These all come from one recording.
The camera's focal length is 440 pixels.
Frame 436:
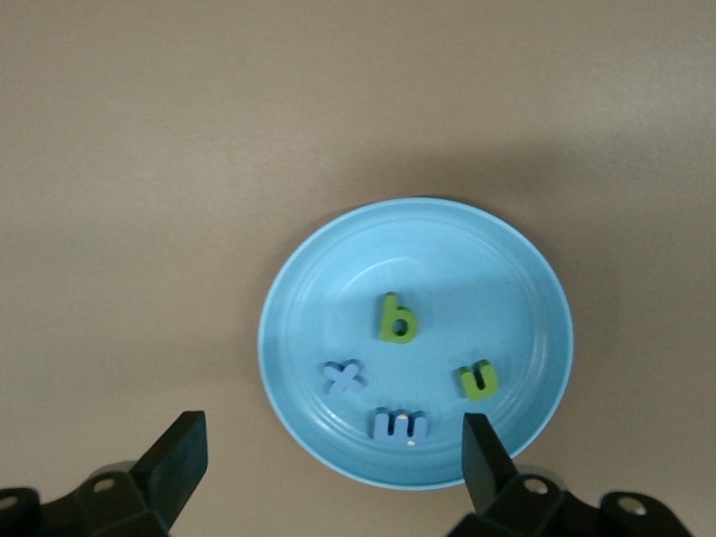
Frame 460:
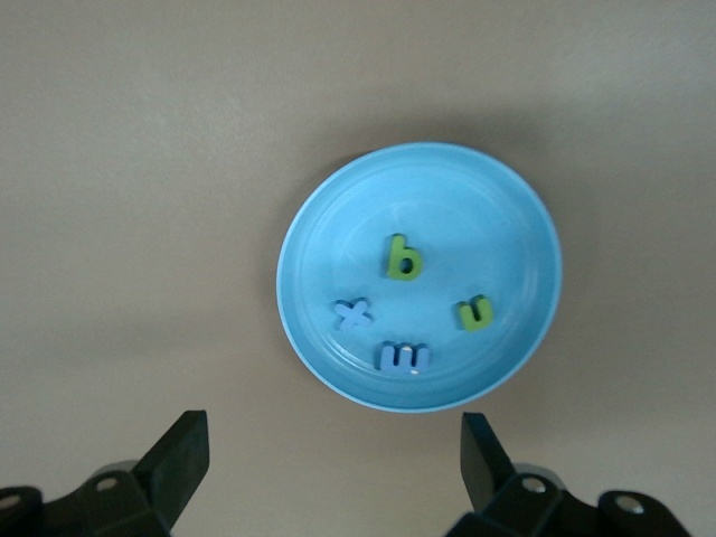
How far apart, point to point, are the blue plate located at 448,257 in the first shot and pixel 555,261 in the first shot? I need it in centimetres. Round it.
7 centimetres
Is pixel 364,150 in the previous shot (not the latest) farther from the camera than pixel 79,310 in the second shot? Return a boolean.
false
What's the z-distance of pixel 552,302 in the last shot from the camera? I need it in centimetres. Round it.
31 centimetres
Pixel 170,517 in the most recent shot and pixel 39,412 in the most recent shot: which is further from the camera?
pixel 39,412 in the most recent shot
